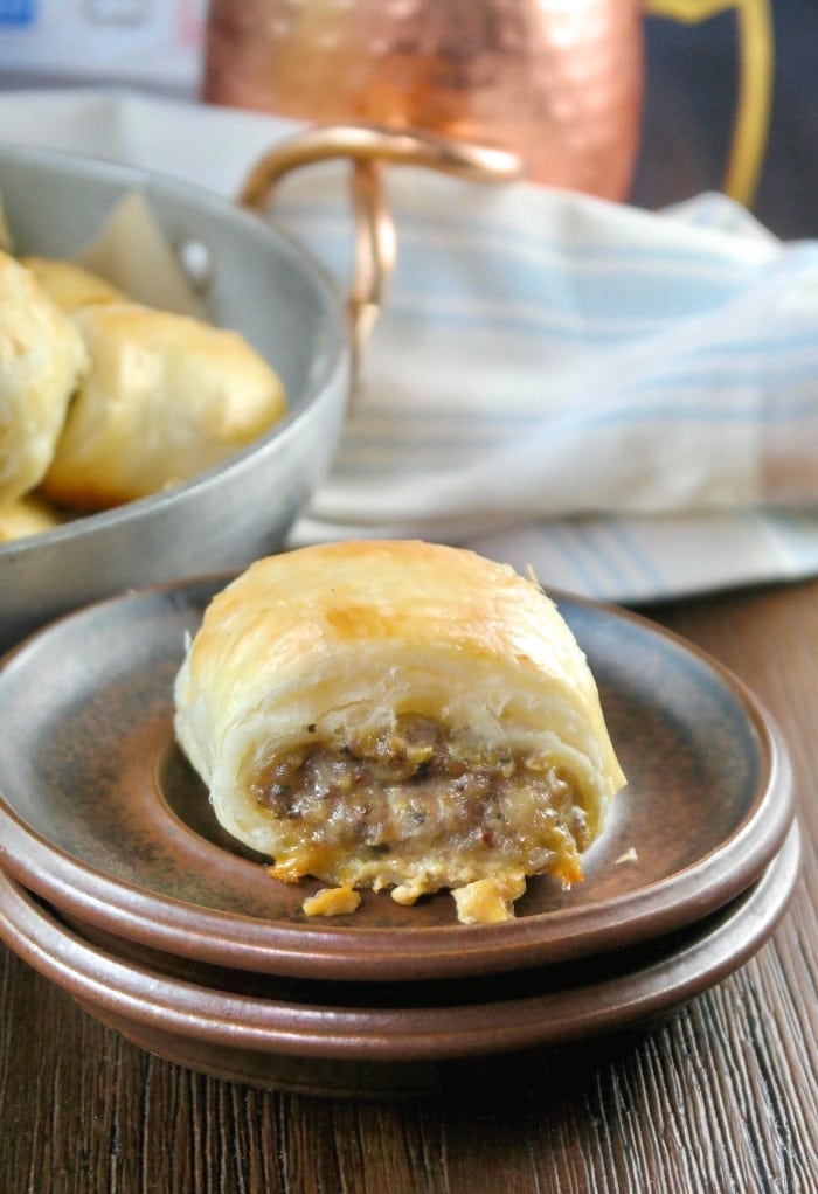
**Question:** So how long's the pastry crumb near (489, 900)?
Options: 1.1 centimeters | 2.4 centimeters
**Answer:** 1.1 centimeters

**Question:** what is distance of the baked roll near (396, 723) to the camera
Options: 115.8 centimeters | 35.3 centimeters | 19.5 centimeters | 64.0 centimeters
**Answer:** 35.3 centimeters

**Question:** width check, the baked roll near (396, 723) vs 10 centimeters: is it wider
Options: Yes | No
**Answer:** No

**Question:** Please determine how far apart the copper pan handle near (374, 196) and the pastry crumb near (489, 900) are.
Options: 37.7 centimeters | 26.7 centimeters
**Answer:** 26.7 centimeters

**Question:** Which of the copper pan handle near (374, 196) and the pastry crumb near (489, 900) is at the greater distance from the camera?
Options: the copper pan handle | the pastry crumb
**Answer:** the copper pan handle

